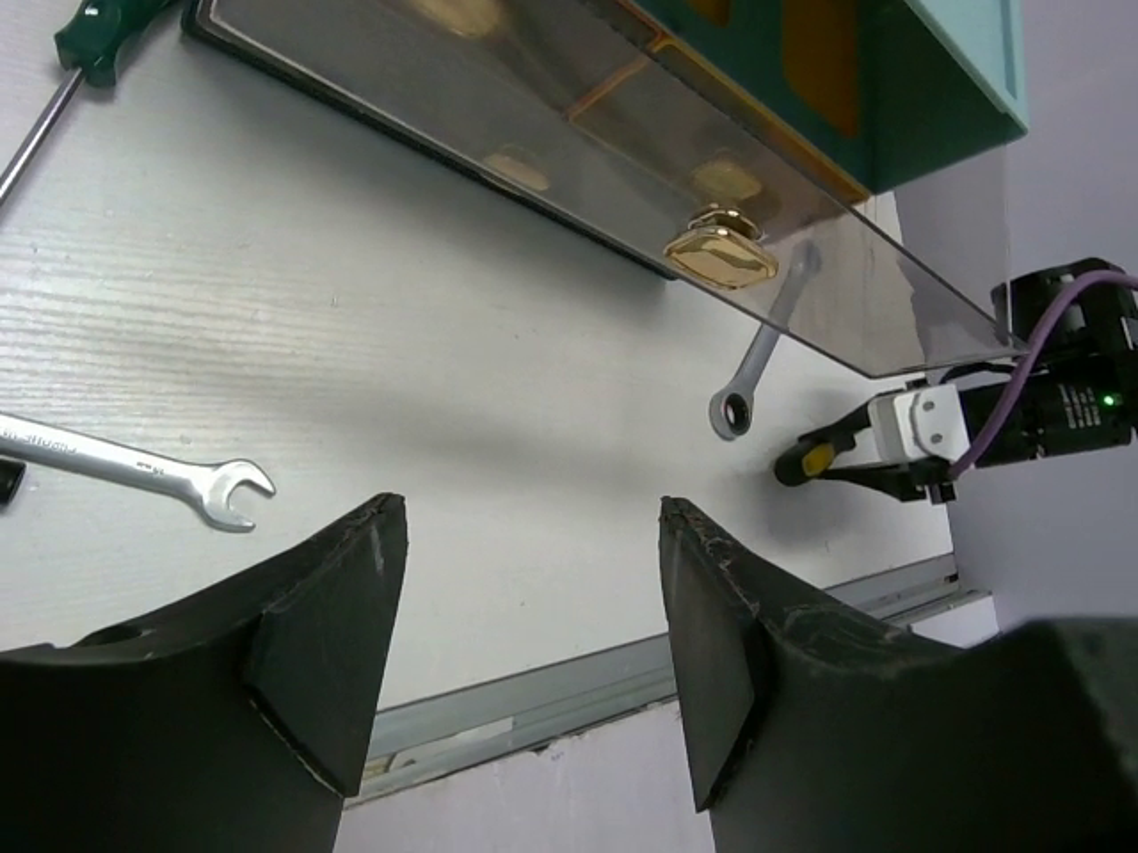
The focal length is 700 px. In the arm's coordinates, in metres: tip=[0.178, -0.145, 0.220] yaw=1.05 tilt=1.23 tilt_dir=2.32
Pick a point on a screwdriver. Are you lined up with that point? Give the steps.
Screwdriver: at (80, 61)
Where the gripper would land if lowered straight down: (242, 555)
Offset right in the picture ≈ -0.091 m
Offset up in the picture ≈ 0.193 m
Picture right, in the arm's axes = (cos(yaw), sin(yaw)) = (cos(1.05), sin(1.05)) = (0.498, 0.867)
Picture up, in the arm's axes = (-sin(yaw), cos(yaw)) = (-0.867, 0.498)
Move = offset right × picture right + offset up × picture up = -0.091 × (0.498, 0.867) + 0.193 × (-0.867, 0.498) = (-0.213, 0.017) m
Goal = tip + move = (0.178, -0.145) + (-0.213, 0.017) = (-0.035, -0.128) m
Length of the move = √((-0.213)² + 0.017²) = 0.214 m
Lined up (within 0.02 m)? 0.214 ≥ 0.02, so no
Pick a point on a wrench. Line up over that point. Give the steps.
Wrench: at (207, 487)
Where the gripper would land if lowered straight down: (242, 555)
Offset right in the picture ≈ -0.019 m
Offset up in the picture ≈ 0.028 m
Picture right, in the arm's axes = (cos(yaw), sin(yaw)) = (cos(1.05), sin(1.05)) = (0.498, 0.867)
Picture up, in the arm's axes = (-sin(yaw), cos(yaw)) = (-0.867, 0.498)
Move = offset right × picture right + offset up × picture up = -0.019 × (0.498, 0.867) + 0.028 × (-0.867, 0.498) = (-0.034, -0.003) m
Goal = tip + move = (0.178, -0.145) + (-0.034, -0.003) = (0.144, -0.148) m
Length of the move = √((-0.034)² + (-0.003)²) = 0.034 m
Lined up before the move (within 0.02 m)? 0.034 ≥ 0.02, so no
